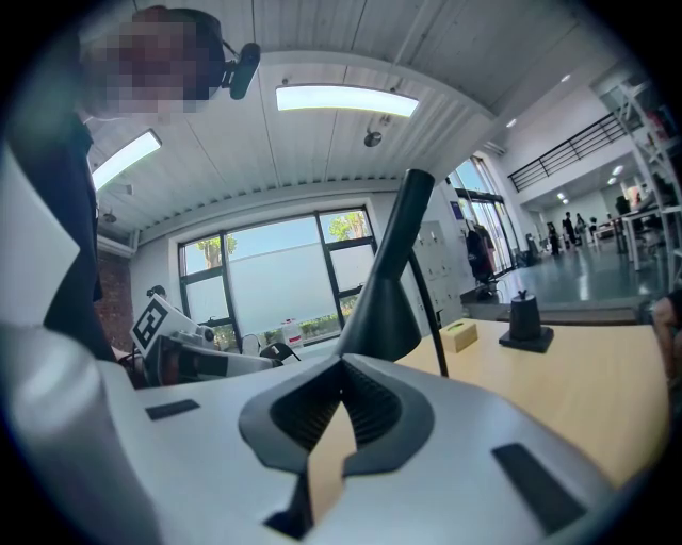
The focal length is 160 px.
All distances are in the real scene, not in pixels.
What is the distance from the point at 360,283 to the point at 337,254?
631 millimetres

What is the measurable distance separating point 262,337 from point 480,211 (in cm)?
607.8

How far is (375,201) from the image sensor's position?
2644 millimetres

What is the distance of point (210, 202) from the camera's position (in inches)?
76.74

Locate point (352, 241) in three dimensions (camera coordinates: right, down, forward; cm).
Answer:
(18.2, -61.7, 277.4)

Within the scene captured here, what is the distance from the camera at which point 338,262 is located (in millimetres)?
2698

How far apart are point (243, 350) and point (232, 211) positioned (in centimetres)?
210.2

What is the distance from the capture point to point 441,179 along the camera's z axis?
7.648 ft

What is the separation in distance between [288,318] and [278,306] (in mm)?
252

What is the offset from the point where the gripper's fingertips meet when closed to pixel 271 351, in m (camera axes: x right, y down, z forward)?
(-0.610, 0.608, 1.166)

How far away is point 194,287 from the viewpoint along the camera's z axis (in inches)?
84.55

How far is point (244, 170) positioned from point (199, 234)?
142.3 centimetres

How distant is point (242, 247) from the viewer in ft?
7.958

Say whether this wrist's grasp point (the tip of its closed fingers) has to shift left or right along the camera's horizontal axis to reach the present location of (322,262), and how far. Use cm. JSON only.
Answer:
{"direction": "left", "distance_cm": 31.5}

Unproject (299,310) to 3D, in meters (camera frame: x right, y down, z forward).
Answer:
(-0.662, 0.539, 2.482)

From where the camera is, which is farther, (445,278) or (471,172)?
(471,172)

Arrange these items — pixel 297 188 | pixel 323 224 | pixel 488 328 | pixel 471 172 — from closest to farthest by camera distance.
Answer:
pixel 488 328 → pixel 297 188 → pixel 323 224 → pixel 471 172

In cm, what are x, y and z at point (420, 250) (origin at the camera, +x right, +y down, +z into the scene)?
(110.6, -36.2, 212.6)

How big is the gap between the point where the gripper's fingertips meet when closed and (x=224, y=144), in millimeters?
2158

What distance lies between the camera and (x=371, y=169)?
7.524 ft

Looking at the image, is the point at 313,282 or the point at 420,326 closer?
the point at 420,326

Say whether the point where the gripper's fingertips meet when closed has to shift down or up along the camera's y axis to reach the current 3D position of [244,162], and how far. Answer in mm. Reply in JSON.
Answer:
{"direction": "up", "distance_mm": 1419}

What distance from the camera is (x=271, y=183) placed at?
2.072m

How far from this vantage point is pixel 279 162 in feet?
5.644

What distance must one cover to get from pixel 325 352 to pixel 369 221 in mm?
2319

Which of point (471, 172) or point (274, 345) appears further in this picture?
point (471, 172)

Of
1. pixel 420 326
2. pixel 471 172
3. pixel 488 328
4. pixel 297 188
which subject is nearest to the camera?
pixel 488 328
